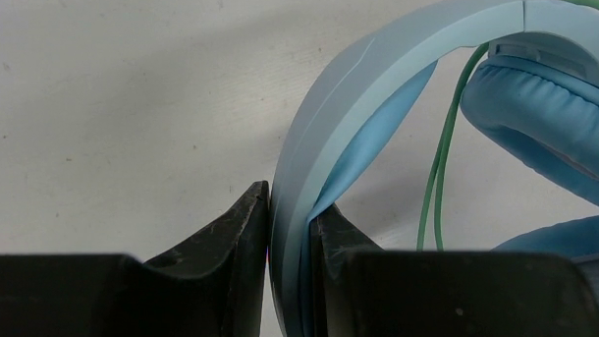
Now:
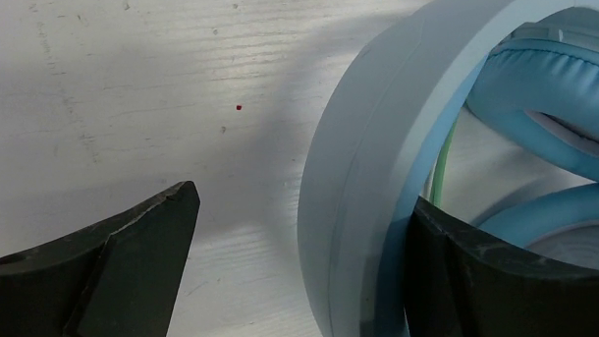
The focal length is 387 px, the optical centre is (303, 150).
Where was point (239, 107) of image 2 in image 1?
out of view
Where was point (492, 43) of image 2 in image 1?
moved
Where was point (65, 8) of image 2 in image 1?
out of view
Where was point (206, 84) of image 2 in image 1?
out of view
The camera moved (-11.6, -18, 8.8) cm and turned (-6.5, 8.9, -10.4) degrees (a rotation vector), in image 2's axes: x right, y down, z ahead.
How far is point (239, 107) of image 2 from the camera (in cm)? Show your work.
In image 1: out of view, so can't triangulate
Depth ≈ 17.2 cm
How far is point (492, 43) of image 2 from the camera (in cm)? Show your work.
In image 1: it moved, so can't triangulate
Depth ≈ 10.6 cm
